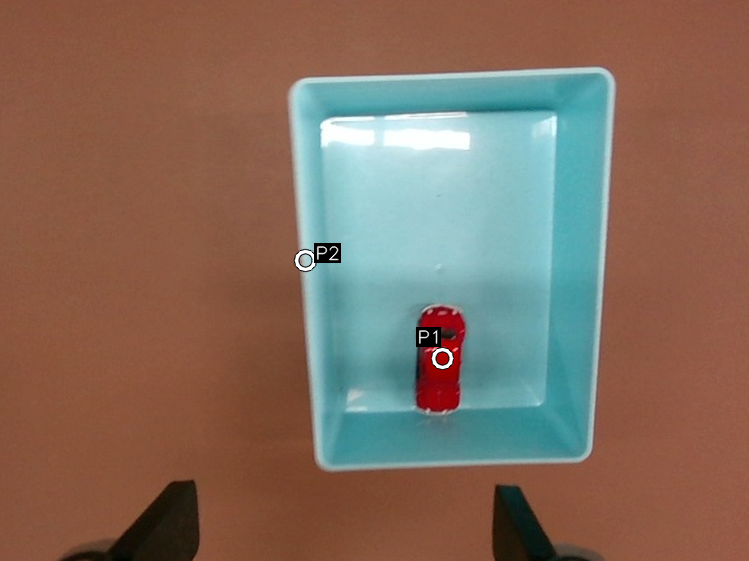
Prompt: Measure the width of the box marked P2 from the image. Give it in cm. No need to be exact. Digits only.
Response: 25

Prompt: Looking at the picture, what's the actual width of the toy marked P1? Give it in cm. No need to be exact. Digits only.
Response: 4

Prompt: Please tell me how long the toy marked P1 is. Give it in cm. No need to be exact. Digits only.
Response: 11

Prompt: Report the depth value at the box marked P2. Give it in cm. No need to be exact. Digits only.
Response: 41

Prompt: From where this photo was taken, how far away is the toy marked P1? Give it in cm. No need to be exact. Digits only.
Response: 47

